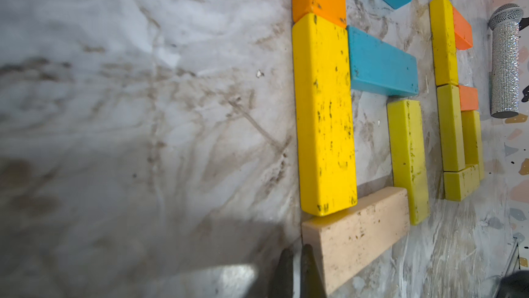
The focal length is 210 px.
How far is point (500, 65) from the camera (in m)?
0.420
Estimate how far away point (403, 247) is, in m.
0.169
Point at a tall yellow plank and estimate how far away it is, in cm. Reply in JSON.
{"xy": [440, 6], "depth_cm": 22.8}
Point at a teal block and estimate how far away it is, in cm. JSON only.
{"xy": [383, 68], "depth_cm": 13.6}
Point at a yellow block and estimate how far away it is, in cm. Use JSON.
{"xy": [320, 39], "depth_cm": 10.0}
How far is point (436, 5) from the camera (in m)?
0.230
